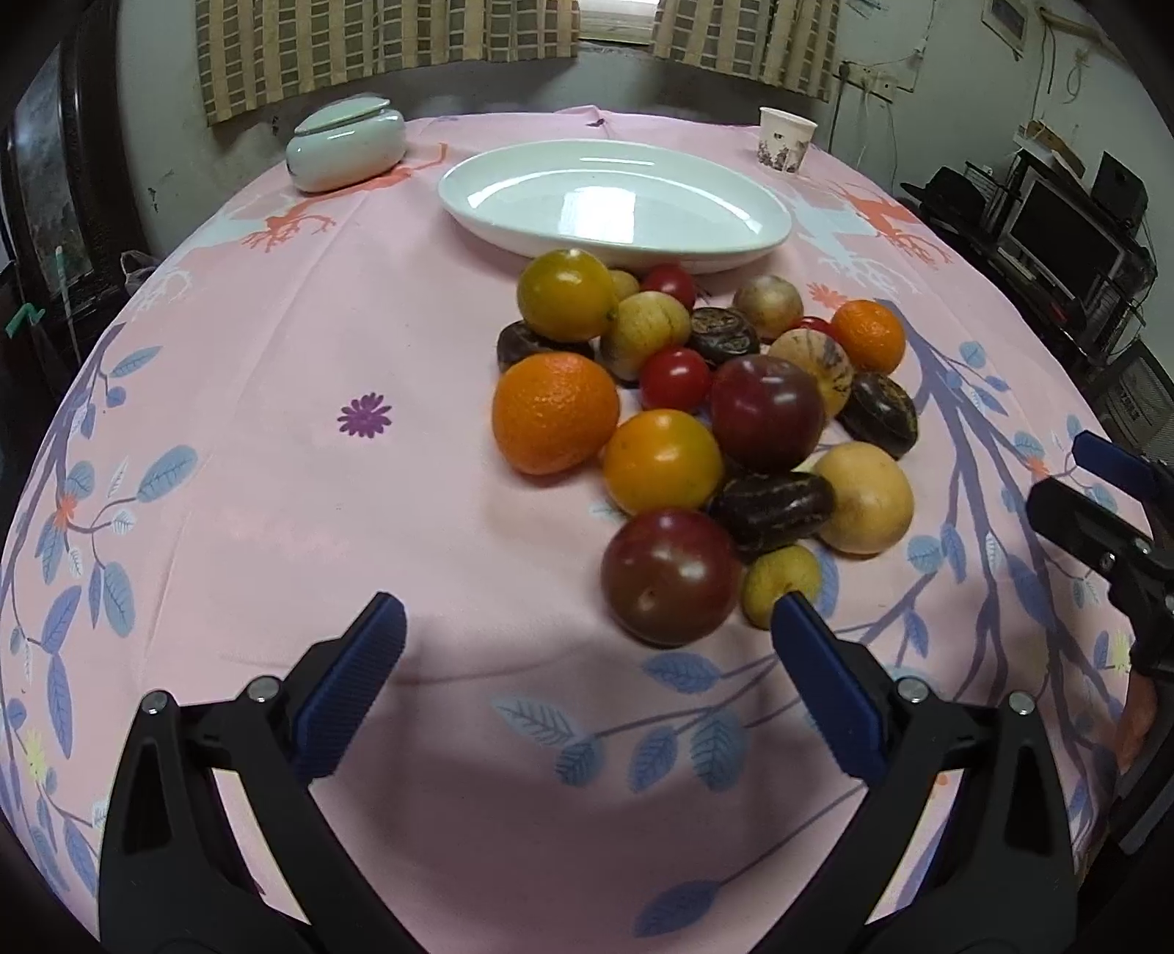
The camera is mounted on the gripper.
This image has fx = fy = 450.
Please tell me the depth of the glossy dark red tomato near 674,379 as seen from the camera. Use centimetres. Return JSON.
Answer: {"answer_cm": 17.2}
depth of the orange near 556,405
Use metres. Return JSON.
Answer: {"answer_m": 0.141}
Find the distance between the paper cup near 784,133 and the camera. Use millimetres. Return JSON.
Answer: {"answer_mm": 380}
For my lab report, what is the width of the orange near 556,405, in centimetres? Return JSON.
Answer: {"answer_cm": 4.3}
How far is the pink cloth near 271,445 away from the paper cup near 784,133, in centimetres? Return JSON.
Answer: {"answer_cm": 57.0}
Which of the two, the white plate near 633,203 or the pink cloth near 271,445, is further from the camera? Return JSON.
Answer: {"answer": "white plate"}
